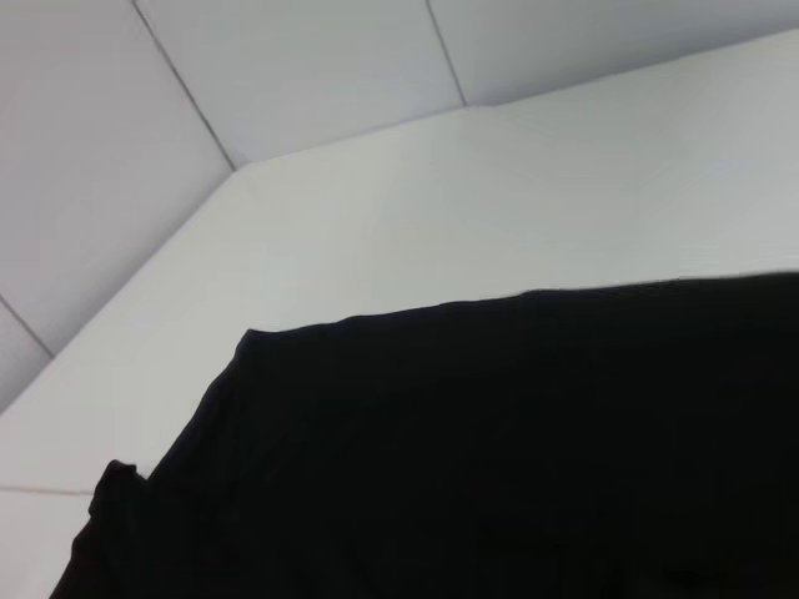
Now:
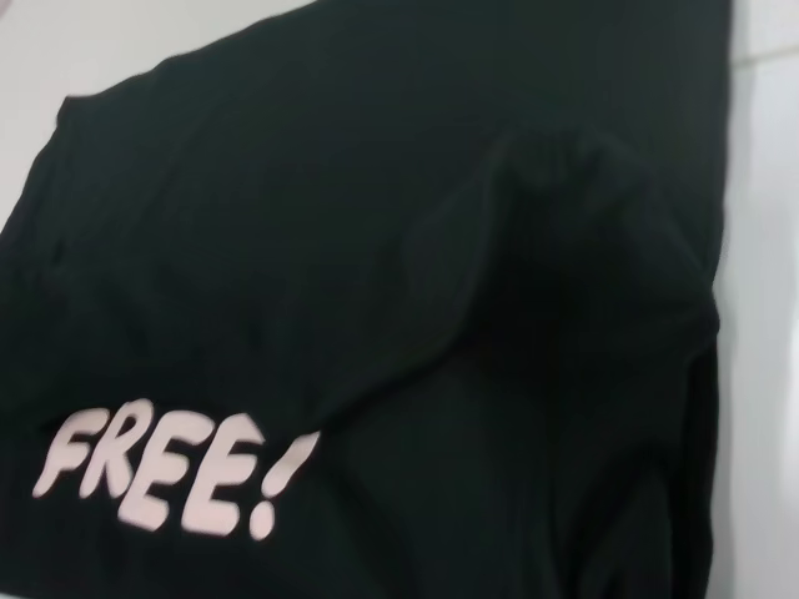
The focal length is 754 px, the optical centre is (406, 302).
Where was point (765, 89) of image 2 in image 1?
out of view
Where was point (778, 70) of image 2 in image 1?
out of view
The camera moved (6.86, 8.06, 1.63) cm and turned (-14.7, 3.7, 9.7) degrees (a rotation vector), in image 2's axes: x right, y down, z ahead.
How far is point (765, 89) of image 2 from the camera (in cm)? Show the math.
In image 1: out of view, so can't triangulate
Depth by eye ≈ 29.8 cm
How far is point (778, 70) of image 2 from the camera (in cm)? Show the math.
In image 1: out of view, so can't triangulate
Depth by eye ≈ 30.0 cm
